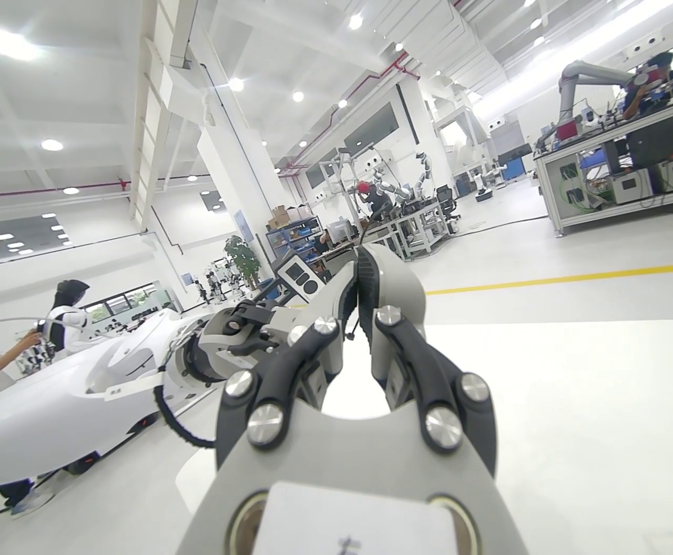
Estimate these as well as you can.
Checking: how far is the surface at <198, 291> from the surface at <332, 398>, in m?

7.532 m

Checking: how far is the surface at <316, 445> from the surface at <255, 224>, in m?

4.433 m

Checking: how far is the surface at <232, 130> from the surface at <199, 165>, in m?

3.526 m

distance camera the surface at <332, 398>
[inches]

20.0 in

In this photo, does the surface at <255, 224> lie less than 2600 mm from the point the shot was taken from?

no

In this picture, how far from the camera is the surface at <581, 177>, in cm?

243.3 cm

